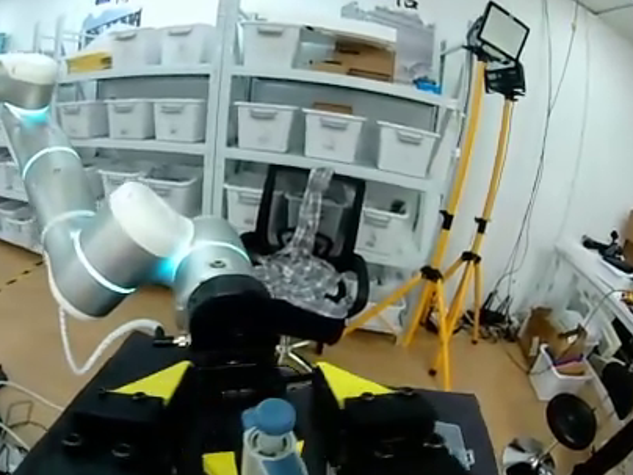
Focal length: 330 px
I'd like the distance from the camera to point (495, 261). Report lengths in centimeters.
212.8 cm.
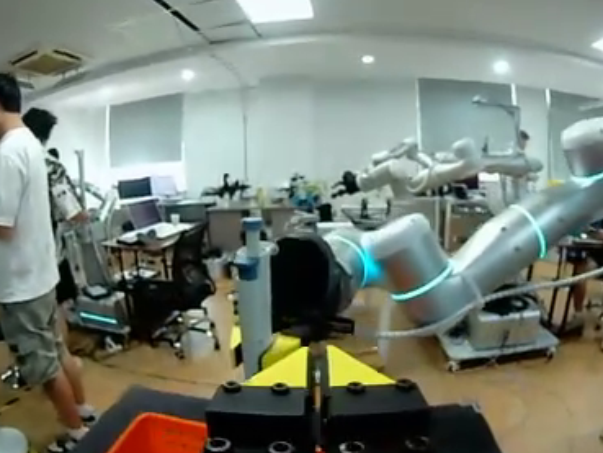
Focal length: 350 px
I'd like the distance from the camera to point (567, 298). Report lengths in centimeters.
186.7 cm.
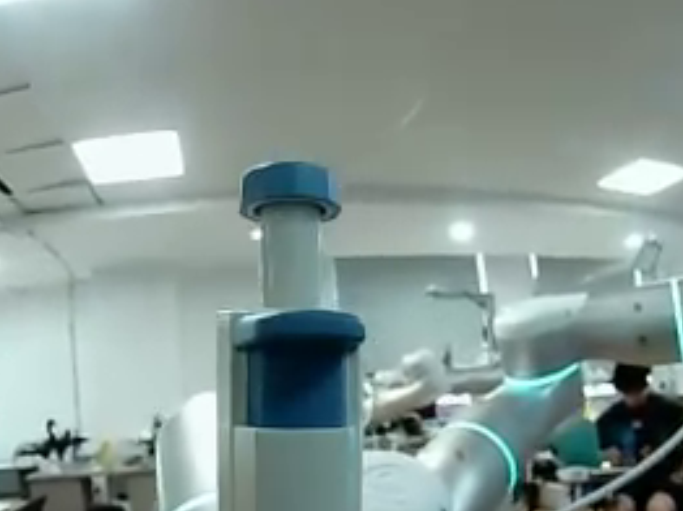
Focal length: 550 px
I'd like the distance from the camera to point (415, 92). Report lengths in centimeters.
283.6 cm.
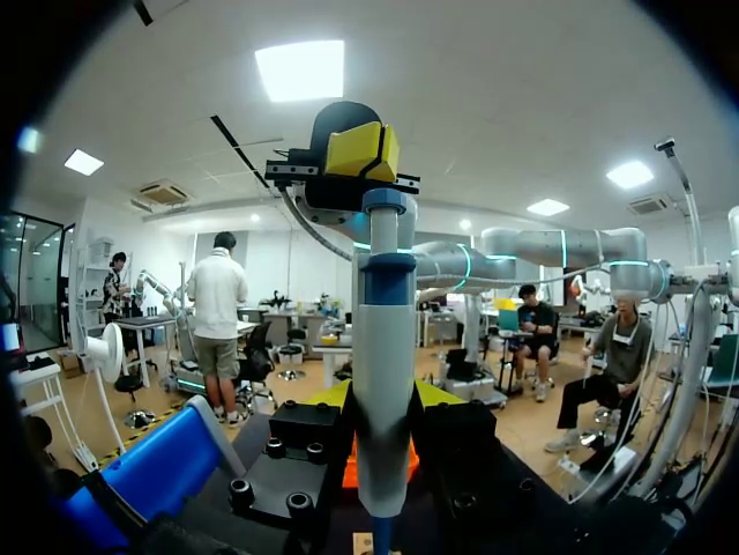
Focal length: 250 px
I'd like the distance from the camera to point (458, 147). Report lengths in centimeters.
219.8 cm.
